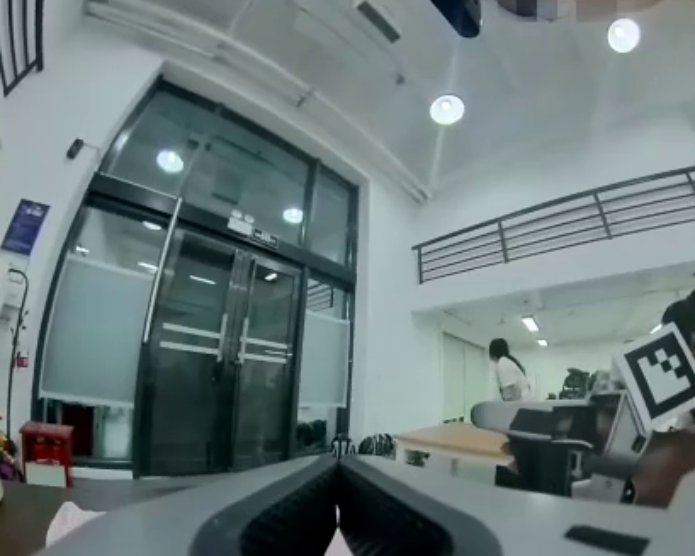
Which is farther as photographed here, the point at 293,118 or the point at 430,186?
the point at 430,186

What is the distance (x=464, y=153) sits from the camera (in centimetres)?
449.2

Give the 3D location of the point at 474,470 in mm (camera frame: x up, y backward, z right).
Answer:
(-2294, -2456, 1633)

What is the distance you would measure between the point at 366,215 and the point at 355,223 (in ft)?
0.76

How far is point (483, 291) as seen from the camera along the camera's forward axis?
3619mm

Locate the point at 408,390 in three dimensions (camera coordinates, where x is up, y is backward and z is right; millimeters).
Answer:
(-1755, -3777, 996)

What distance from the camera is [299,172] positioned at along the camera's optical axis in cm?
389.2

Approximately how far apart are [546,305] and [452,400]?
2.70m

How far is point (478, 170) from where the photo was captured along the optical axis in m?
4.50

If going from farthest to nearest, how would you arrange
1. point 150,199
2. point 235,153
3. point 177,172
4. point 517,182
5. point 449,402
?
point 449,402 > point 517,182 > point 235,153 > point 177,172 > point 150,199

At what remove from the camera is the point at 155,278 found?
204.5 centimetres

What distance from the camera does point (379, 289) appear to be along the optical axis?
12.637 feet

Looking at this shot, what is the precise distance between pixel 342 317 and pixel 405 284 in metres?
1.33

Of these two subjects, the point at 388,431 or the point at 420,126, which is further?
the point at 420,126

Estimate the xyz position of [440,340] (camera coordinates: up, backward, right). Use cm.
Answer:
(-120.2, -484.9, 186.5)

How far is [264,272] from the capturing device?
2921 millimetres

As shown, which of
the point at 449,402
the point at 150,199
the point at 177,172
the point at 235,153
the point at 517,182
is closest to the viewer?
the point at 150,199

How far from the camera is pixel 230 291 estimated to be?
101.35 inches

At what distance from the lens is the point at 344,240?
420.3 centimetres

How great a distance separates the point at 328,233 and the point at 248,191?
1.35 m

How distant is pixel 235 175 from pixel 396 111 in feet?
8.92

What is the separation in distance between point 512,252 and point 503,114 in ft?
7.48

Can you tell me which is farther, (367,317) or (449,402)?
(449,402)
